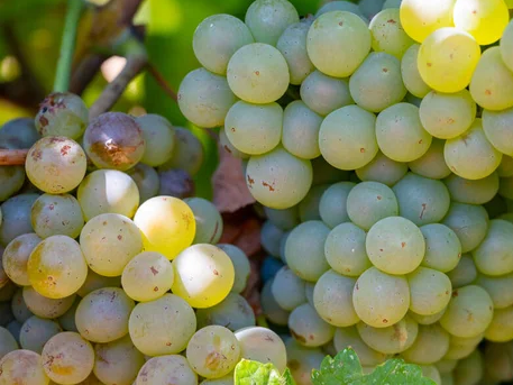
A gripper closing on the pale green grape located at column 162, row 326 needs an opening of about 1.4 cm.
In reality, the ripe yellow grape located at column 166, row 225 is 1.3 cm wide.
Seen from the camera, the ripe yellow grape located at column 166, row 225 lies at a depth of 27.7 cm.
